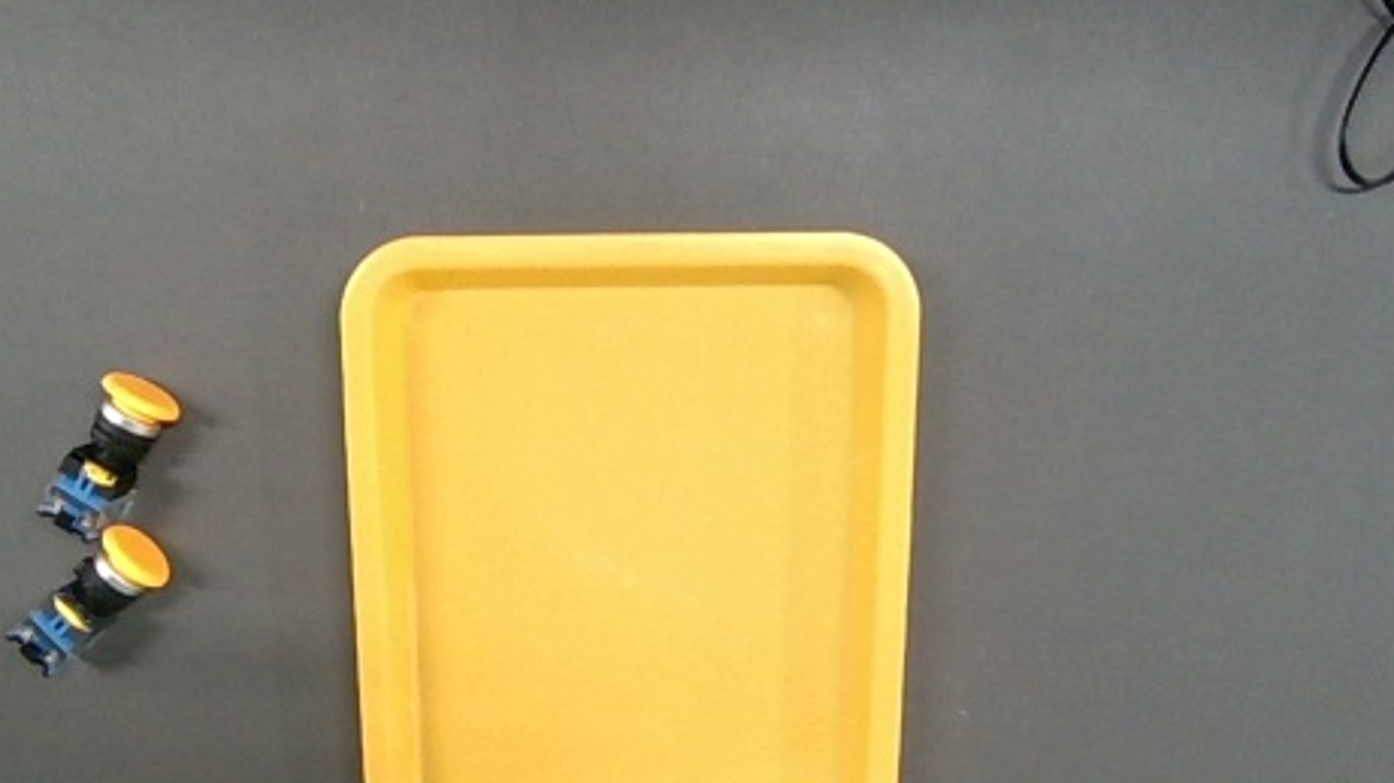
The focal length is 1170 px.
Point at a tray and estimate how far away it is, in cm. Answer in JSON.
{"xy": [636, 445], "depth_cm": 57.4}
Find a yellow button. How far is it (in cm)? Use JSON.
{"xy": [131, 551], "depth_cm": 58.0}
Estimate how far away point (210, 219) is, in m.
0.565
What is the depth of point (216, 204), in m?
0.564
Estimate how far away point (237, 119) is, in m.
0.554
